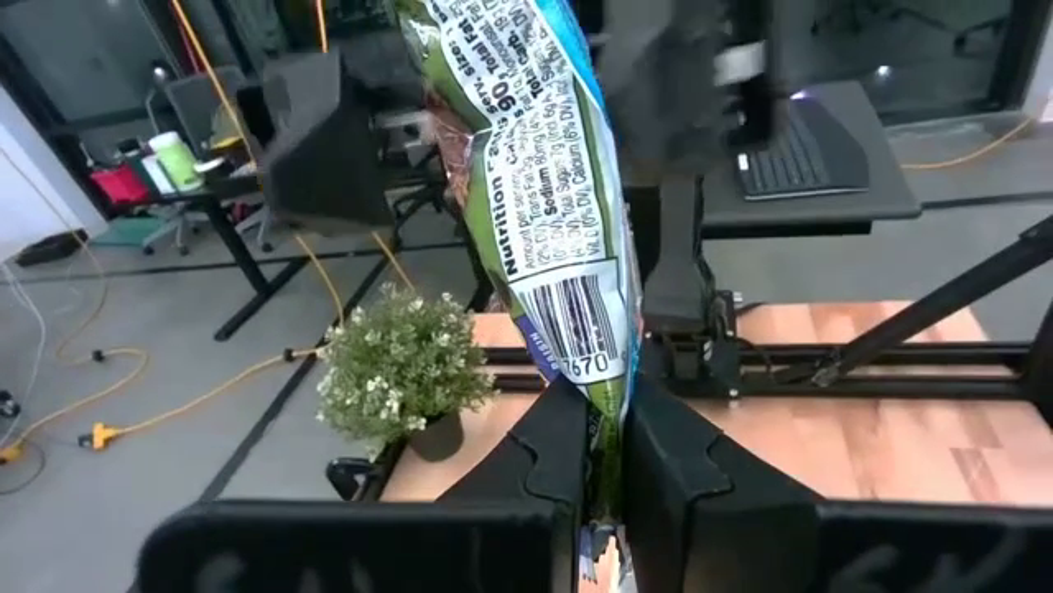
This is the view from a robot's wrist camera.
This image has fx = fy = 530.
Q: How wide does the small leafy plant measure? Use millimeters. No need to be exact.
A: 194
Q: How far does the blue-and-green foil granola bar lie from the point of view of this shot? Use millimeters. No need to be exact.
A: 100
